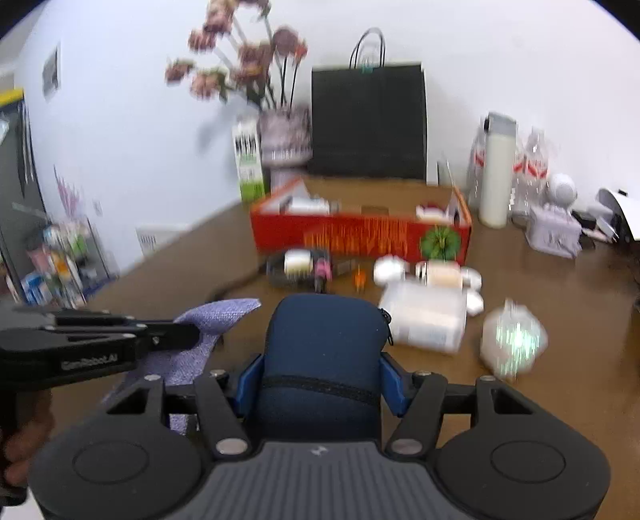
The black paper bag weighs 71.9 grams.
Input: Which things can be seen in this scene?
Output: There is a dark blue pouch, a purple cloth, a red box, a clear plastic container, a vase of flowers, a black paper bag, bottles and a black gripper.
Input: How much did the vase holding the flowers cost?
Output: The photo doesn't show the vase's price, so I can't tell.
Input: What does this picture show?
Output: A gripper holds a dark blue pouch and a purple cloth over a brown table with a red box, a vase of flowers, a black paper bag, bottles and other small items.
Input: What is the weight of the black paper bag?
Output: 71.9 grams
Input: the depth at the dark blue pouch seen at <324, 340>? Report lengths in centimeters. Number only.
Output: 12.3
